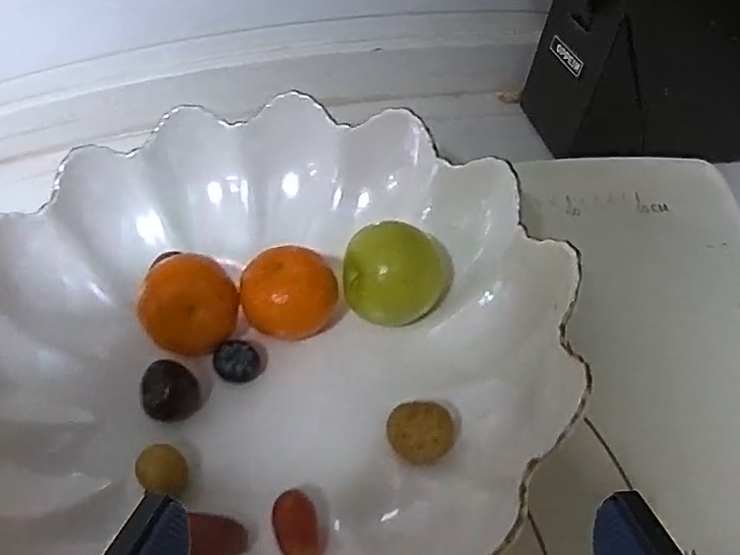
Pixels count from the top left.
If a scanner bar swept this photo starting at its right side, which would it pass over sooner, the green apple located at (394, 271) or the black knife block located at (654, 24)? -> The black knife block
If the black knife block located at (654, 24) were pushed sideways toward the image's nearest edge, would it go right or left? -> Right
